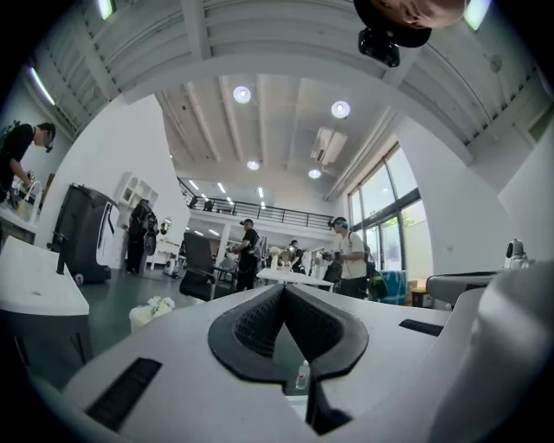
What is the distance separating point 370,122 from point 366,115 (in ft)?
1.00

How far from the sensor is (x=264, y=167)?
6.77 meters

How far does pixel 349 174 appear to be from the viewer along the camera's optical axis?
4.84m

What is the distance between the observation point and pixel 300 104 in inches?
140.32

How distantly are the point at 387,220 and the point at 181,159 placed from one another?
10125mm

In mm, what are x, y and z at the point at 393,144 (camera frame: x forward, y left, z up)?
(2916, -3438, 2345)

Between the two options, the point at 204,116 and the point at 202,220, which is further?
the point at 202,220

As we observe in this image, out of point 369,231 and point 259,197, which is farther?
point 259,197

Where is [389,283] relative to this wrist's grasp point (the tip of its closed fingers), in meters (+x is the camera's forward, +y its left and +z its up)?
(1.541, -1.750, -0.951)

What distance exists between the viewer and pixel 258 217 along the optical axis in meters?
6.31

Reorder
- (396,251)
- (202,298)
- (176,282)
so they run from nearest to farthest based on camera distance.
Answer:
(202,298), (176,282), (396,251)

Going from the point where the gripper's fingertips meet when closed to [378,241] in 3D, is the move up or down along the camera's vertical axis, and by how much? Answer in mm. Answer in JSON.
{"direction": "down", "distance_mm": 590}

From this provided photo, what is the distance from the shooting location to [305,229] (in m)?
6.20

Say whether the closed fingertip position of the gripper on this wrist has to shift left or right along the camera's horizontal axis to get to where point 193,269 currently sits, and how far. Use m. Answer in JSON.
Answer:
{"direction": "left", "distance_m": 0.816}

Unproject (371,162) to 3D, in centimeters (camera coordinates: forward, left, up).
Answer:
(378.2, -315.5, 206.1)

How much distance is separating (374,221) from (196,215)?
7518 millimetres

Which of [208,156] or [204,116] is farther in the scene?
[208,156]

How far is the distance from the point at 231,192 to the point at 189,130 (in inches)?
147.99

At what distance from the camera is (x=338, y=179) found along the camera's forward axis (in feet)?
18.01

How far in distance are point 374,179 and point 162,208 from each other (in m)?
6.96

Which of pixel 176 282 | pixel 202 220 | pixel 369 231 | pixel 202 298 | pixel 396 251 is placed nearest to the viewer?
pixel 202 298

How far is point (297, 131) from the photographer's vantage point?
184.46 inches

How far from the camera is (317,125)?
4.23 meters

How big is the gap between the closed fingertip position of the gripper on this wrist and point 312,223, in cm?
659.2

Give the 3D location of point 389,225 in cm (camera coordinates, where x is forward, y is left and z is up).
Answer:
(321.2, -322.0, -11.2)

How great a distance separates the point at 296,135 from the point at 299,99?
1.51m

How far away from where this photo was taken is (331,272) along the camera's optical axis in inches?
94.52
